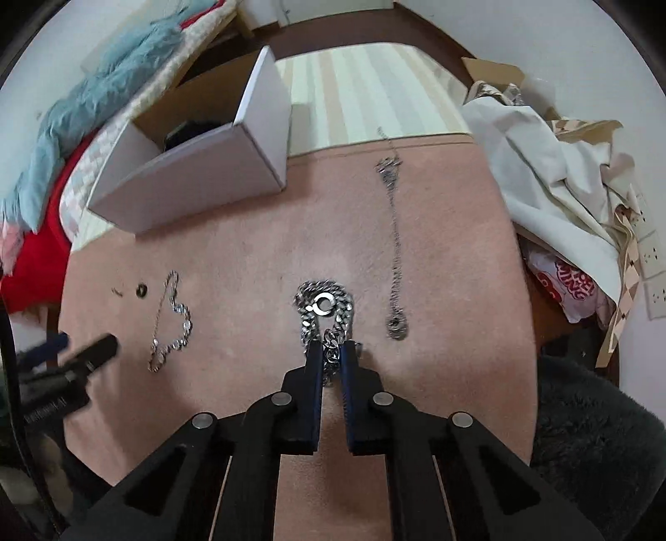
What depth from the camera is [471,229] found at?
0.14 m

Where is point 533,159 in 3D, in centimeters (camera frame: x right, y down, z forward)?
(42.5, -25.9, 36.5)

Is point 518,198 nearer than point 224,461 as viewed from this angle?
No

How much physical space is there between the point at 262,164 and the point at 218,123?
12.3 cm

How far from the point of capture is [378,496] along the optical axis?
0.372ft

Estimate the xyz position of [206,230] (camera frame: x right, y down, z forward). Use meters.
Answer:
(-0.101, -0.042, 0.187)

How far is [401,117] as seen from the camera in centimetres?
17.9

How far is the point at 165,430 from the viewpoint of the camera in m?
0.15

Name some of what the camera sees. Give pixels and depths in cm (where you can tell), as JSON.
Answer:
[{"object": "chain", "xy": [327, 310]}, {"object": "mat", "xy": [258, 266], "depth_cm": 16.7}, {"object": "box", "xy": [200, 174], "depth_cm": 14.7}]

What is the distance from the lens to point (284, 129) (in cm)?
18.3

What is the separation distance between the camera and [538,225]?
38.8cm

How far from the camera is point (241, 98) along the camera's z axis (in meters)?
0.19

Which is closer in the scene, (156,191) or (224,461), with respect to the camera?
(224,461)

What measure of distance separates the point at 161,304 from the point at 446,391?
0.710ft

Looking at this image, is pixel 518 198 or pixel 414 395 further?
pixel 518 198

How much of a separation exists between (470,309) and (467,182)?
9.0 cm

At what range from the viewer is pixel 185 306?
0.567ft

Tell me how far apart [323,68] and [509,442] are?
0.39 metres
